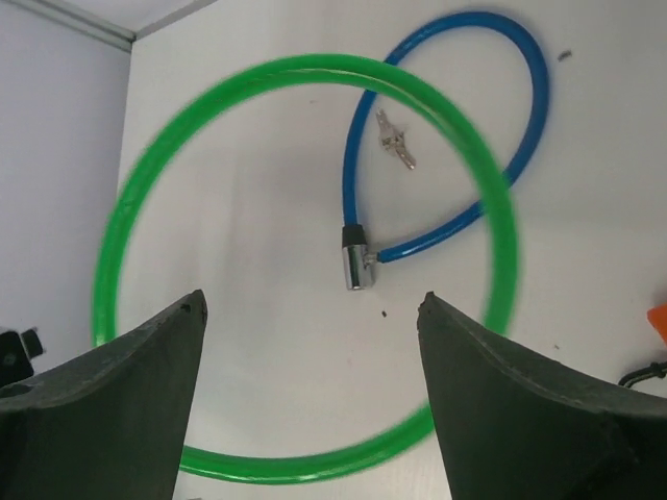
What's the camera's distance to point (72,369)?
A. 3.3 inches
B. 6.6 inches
A.
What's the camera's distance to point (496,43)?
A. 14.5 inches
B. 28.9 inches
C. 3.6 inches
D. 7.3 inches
A.
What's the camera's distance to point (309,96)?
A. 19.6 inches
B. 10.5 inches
A.
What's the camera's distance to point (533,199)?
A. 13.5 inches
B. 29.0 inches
A.
